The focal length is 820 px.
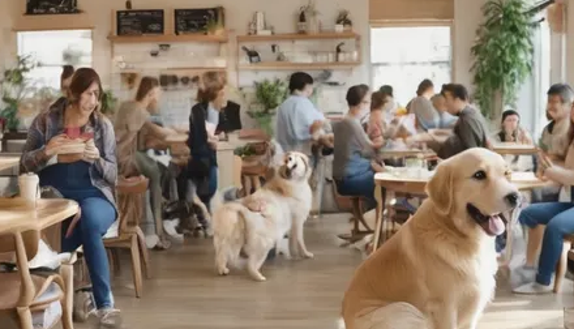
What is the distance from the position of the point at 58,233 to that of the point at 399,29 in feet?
20.8

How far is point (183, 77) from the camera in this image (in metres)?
10.4

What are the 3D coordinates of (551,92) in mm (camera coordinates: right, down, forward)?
(1992, -545, 6097)

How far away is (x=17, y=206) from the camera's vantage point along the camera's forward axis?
3.68 m

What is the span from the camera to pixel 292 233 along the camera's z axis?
6.59 m

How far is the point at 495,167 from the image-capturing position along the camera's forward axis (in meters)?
3.20

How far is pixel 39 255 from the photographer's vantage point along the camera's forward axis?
3970 millimetres

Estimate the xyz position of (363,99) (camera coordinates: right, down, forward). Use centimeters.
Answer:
(66, -56, 708)

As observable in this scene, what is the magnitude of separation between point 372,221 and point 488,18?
3.58 m

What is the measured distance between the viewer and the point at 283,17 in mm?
10287

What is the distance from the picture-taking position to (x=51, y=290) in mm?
3343

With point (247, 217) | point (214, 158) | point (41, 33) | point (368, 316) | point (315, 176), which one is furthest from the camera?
point (41, 33)

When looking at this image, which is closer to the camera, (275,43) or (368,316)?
(368,316)

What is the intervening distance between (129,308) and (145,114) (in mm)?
2156

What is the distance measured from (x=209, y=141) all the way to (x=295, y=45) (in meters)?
3.37

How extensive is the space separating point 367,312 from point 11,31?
848 centimetres

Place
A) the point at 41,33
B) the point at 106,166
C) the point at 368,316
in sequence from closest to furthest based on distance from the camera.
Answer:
1. the point at 368,316
2. the point at 106,166
3. the point at 41,33

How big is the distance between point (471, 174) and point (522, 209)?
98.0 inches

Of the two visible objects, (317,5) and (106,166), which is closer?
(106,166)

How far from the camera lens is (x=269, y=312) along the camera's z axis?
193 inches

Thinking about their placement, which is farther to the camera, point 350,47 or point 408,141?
point 350,47

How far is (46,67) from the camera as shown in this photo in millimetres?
10561

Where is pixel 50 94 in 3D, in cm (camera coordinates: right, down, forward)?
(-300, -89, 1047)
